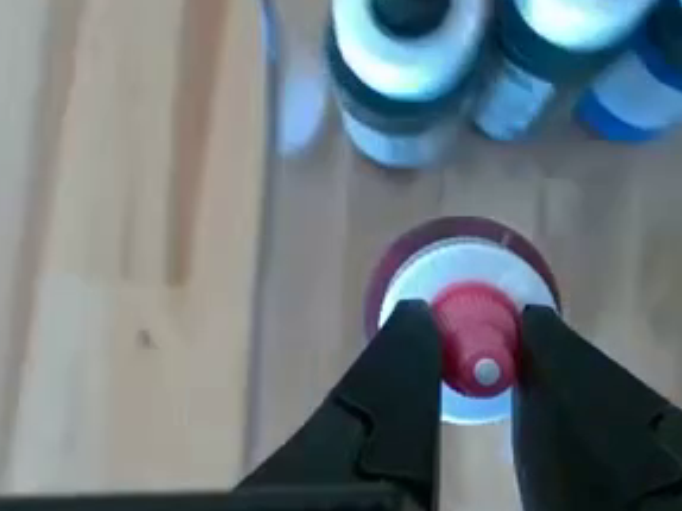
depth of pixel [540, 160]
Options: 110 millimetres | 495 millimetres | 233 millimetres
Answer:
233 millimetres
how far away is pixel [196, 60] from the camera in this shot
Options: 149 millimetres | 243 millimetres | 647 millimetres | 396 millimetres
Answer:
243 millimetres
Can you estimate how far pixel [196, 60] is from pixel [540, 160]?
Options: 55 millimetres | 228 millimetres | 112 millimetres | 463 millimetres
Answer:
112 millimetres
what is distance of pixel [131, 115] to the camera
Options: 377 millimetres | 584 millimetres | 243 millimetres
Answer:
243 millimetres
Say whether pixel [191, 165] is located less than 500 millimetres from the camera that shot this.
Options: Yes | No
Answer:
Yes
Tell me how far into the scene pixel [136, 452] sits, measured from the camera.
Options: 129 millimetres | 235 millimetres
Answer:
235 millimetres
How far apart are pixel [649, 367] and pixel [131, 115] in real space, point to point?
Options: 439 millimetres | 176 millimetres | 694 millimetres | 278 millimetres
Answer:
176 millimetres
